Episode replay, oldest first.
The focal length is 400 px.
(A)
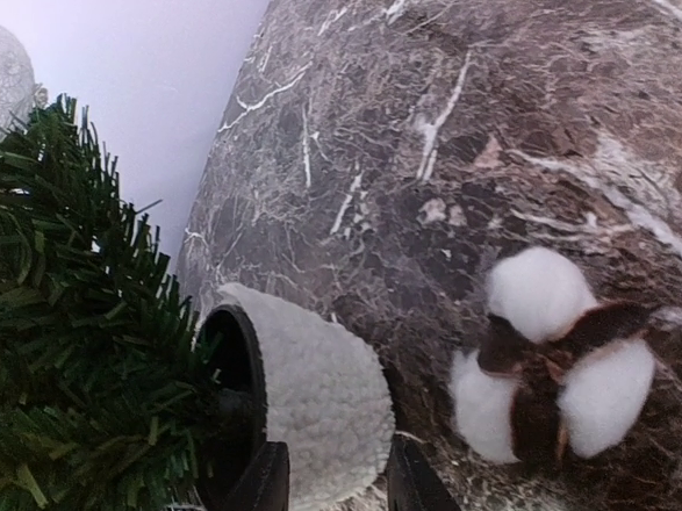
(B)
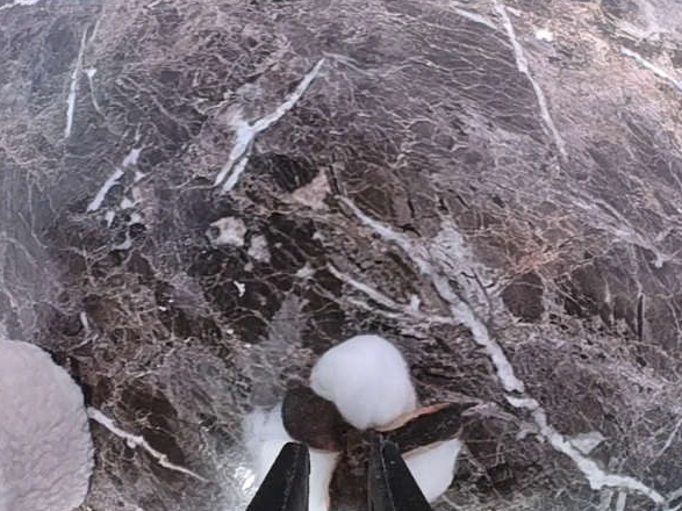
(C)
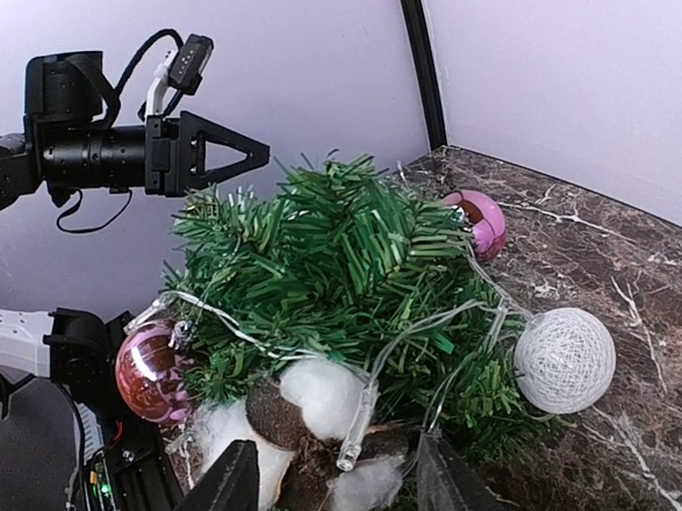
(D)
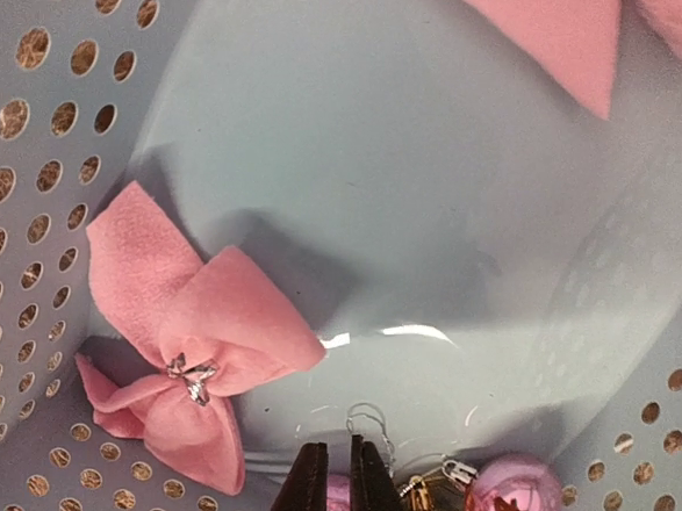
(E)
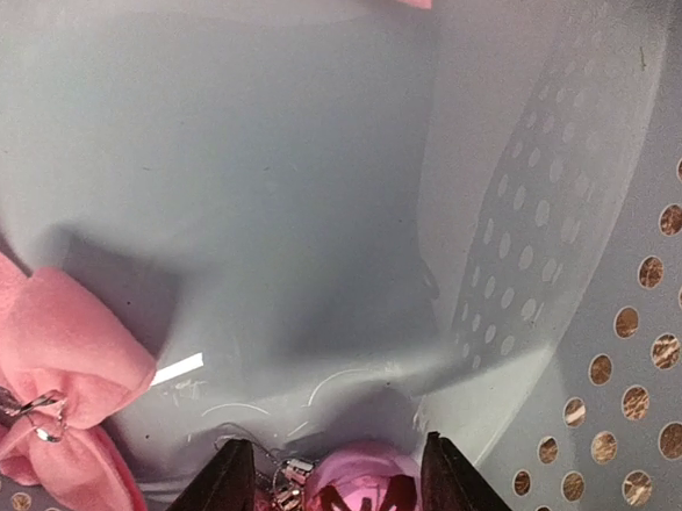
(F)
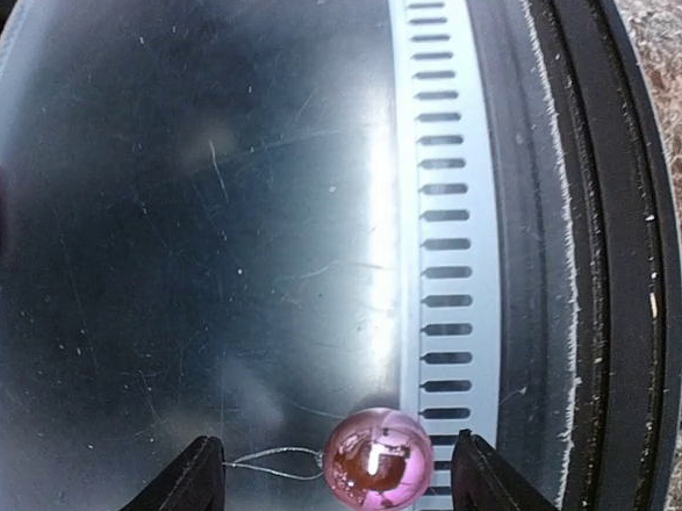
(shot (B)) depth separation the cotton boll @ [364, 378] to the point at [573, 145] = 22 mm
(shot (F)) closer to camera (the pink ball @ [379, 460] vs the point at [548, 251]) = The pink ball @ [379, 460]
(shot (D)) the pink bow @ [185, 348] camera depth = 111 mm
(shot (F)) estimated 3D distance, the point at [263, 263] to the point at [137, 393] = 89 mm
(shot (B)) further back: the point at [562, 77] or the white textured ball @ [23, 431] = The point at [562, 77]
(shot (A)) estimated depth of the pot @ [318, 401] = 137 mm
